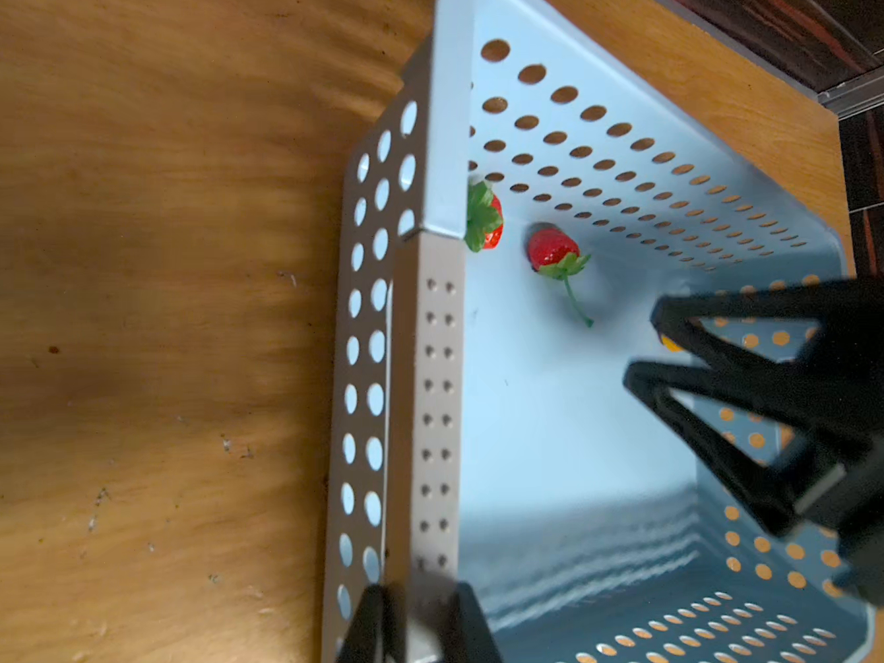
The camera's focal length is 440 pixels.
required lateral move for the red strawberry at (483, 223) ... Right.
the basket at (673, 627) distance from fingertips ... 20 cm.
